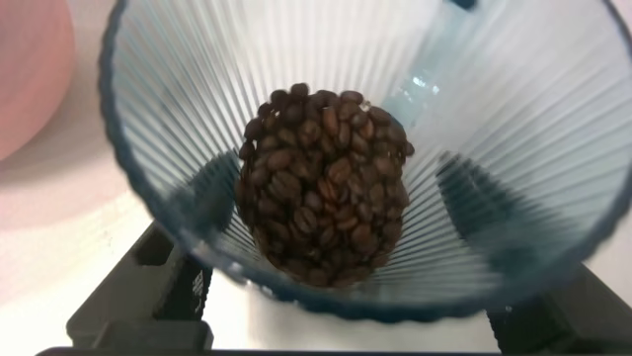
**Question:** Compute the depth of the surface at (54, 288) in camera coordinates.
[A] 9cm [B] 13cm [C] 21cm
**Answer:** B

**Question:** Compute the depth of the surface at (24, 292) in camera coordinates.
[A] 47cm [B] 13cm [C] 89cm [D] 25cm
**Answer:** B

**Question:** Compute the depth of the surface at (57, 81) in camera coordinates.
[A] 9cm [B] 13cm
**Answer:** B

**Question:** Compute the depth of the surface at (53, 194) in camera coordinates.
[A] 15cm [B] 30cm [C] 121cm [D] 60cm
**Answer:** A

**Question:** Compute the depth of the surface at (42, 311) in camera coordinates.
[A] 51cm [B] 13cm [C] 26cm [D] 101cm
**Answer:** B

**Question:** Compute the depth of the surface at (55, 174) in camera coordinates.
[A] 33cm [B] 15cm
**Answer:** B

